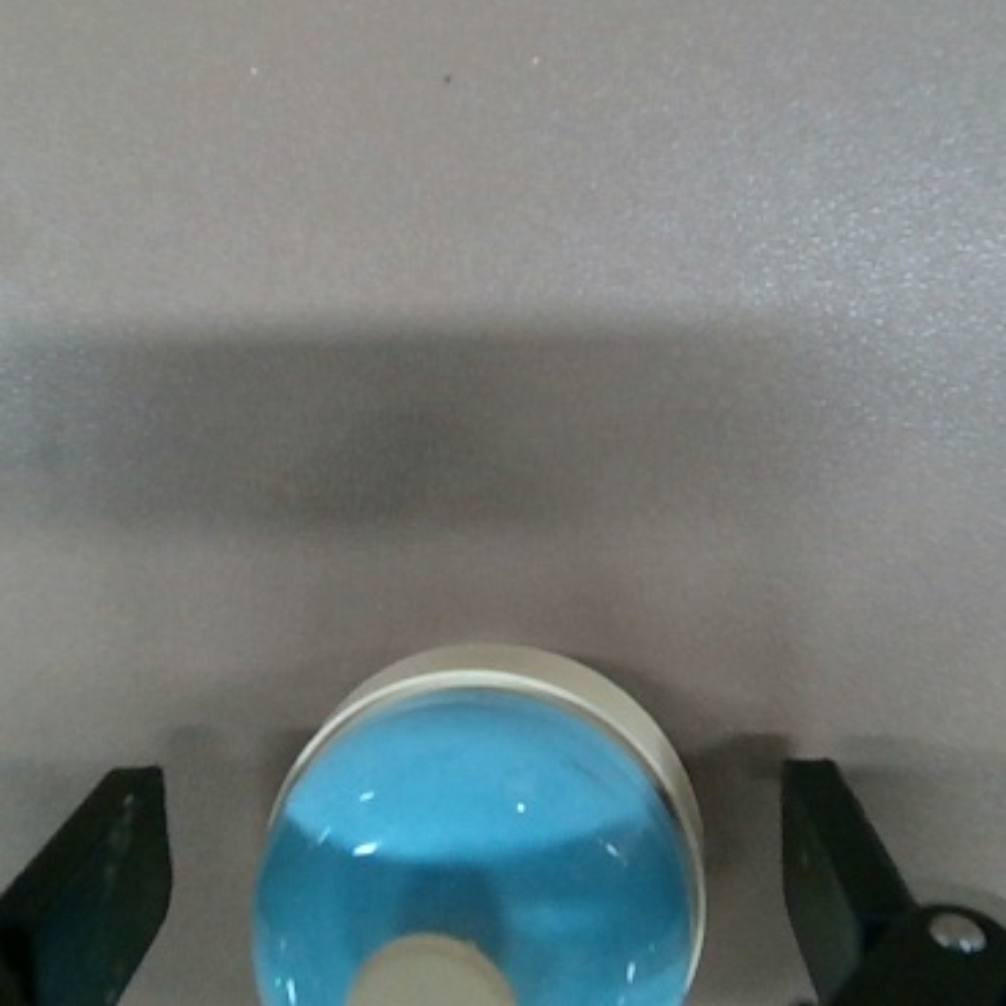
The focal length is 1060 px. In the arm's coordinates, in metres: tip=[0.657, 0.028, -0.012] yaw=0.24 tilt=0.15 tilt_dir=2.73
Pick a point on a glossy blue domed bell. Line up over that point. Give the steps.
Glossy blue domed bell: at (481, 865)
Where the gripper would land: (474, 783)
Offset right in the image ≈ 0.009 m
Offset up in the image ≈ 0.006 m, ignoring height (the point only appears below the landing spot because of the viewpoint)
Image right, in the arm's axes = (cos(yaw), sin(yaw)) = (cos(0.24), sin(0.24)) = (0.971, 0.238)
Image up, in the arm's axes = (-sin(yaw), cos(yaw)) = (-0.238, 0.971)
Move = offset right * image right + offset up * image up = 0.009 * (0.971, 0.238) + 0.006 * (-0.238, 0.971) = (0.007, 0.008) m
Goal = tip + move = (0.657, 0.028) + (0.007, 0.008) = (0.664, 0.036) m
Length of the move = sqrt(0.007^2 + 0.008^2) = 0.011 m
Lined up already (within 0.02 m)? 0.011 < 0.02, so yes
